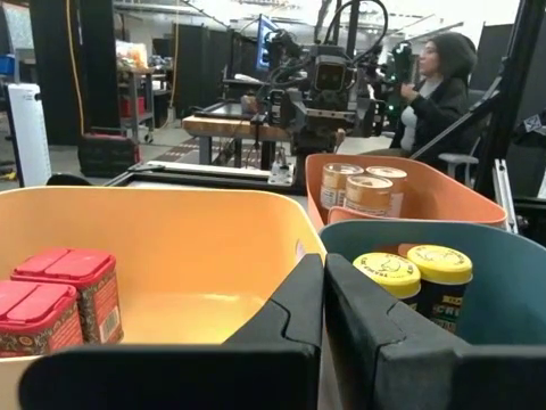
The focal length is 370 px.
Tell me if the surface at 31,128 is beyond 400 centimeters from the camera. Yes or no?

no

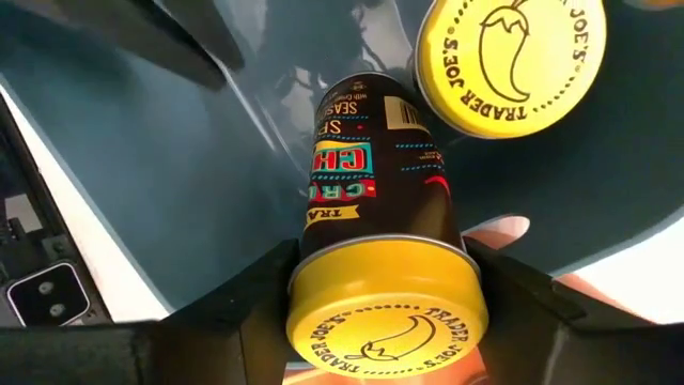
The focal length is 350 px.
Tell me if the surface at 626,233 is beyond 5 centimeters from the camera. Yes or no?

yes

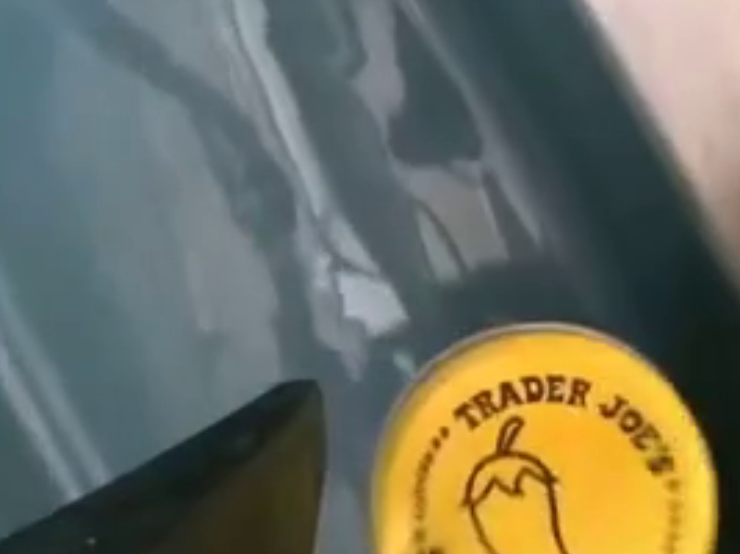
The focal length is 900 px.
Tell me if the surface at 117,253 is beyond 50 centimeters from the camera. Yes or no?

no

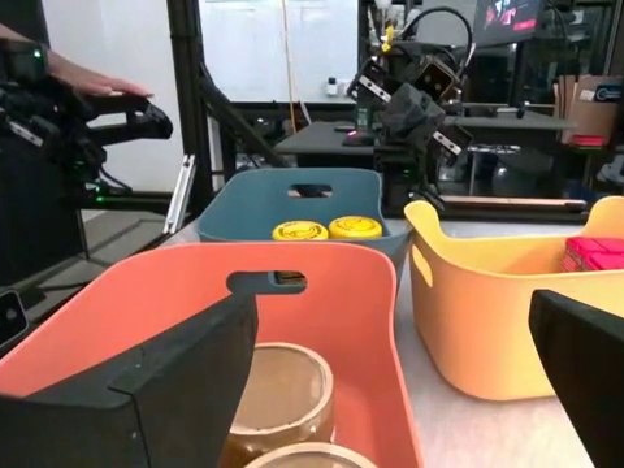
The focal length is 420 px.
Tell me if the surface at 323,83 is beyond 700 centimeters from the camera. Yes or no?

no

